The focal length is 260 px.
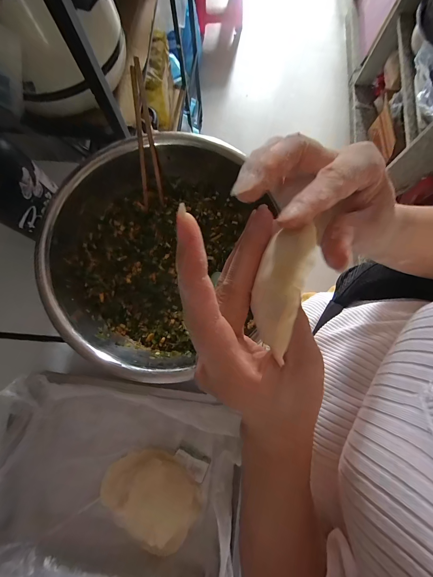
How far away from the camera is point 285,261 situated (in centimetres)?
12.4

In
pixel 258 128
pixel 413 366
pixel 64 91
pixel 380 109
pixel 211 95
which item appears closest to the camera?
pixel 413 366

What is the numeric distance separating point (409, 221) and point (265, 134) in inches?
71.80

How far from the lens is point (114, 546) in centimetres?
37.4

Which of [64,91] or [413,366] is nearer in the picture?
[413,366]

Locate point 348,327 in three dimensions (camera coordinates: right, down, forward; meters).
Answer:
(0.150, 0.044, 0.297)

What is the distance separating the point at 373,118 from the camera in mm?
1346

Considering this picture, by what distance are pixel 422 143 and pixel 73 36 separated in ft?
3.519

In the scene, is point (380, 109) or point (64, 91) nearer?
point (64, 91)

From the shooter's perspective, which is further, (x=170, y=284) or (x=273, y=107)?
(x=273, y=107)

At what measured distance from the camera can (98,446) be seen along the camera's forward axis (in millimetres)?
404

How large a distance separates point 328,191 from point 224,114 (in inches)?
69.79

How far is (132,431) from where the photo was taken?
41.1 cm

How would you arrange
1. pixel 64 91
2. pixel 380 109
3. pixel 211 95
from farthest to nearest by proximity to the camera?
pixel 211 95
pixel 380 109
pixel 64 91

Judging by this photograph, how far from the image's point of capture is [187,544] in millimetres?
380

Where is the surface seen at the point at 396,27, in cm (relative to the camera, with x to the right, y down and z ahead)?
(71.8, -104.6, 104.4)

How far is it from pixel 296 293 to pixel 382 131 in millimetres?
1586

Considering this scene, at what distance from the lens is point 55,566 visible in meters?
0.352

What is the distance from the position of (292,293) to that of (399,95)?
4.625ft

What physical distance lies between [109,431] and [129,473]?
0.069 metres

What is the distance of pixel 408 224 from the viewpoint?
211mm

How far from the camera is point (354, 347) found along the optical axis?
274mm

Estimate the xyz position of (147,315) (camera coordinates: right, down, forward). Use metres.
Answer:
(-0.110, 0.044, 0.418)
